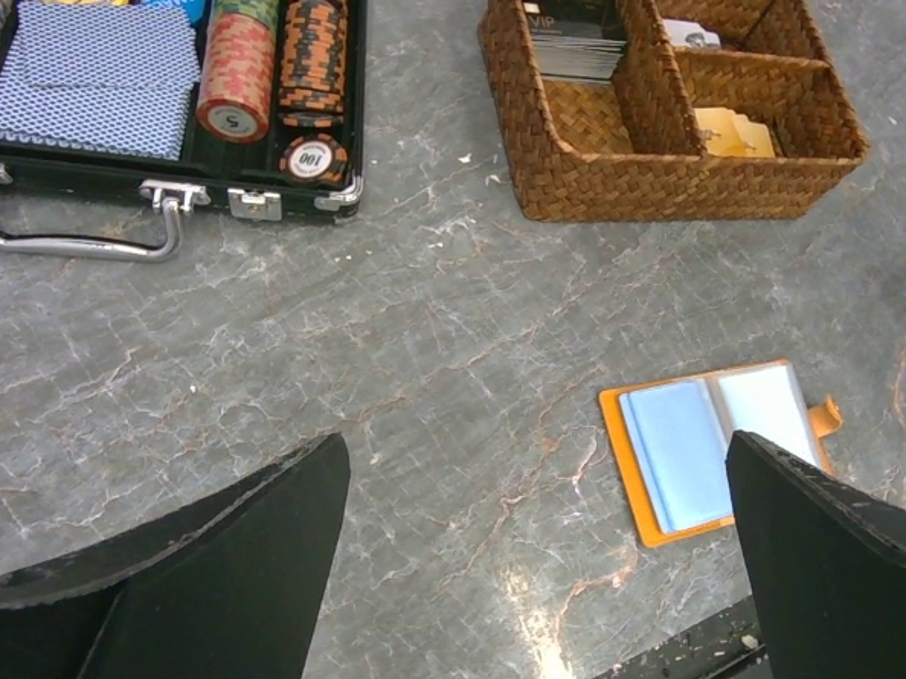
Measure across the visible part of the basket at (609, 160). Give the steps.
True size ~ 27.3 cm
Edges: (497, 110), (851, 110)
Size in the image = 851 - 497 = 354 px
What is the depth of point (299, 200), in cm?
38.8
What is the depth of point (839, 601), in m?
0.094
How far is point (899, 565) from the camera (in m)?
0.079
